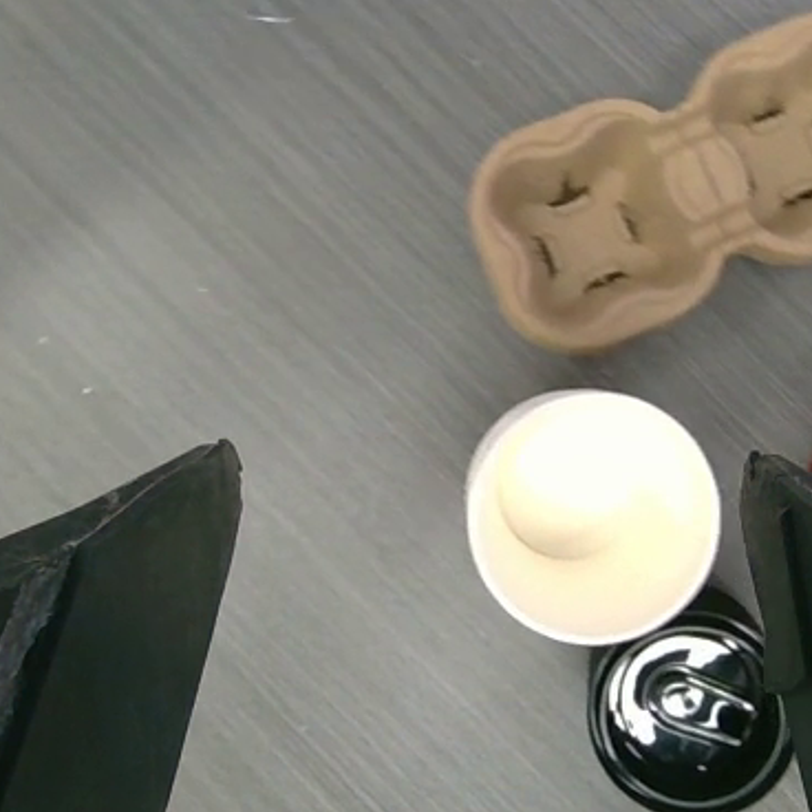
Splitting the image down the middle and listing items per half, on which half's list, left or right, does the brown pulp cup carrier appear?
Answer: right
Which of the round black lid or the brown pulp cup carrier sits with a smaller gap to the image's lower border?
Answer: the round black lid
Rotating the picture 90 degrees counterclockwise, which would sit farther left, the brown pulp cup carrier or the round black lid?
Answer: the brown pulp cup carrier
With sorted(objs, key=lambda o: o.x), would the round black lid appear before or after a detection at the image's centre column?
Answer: after
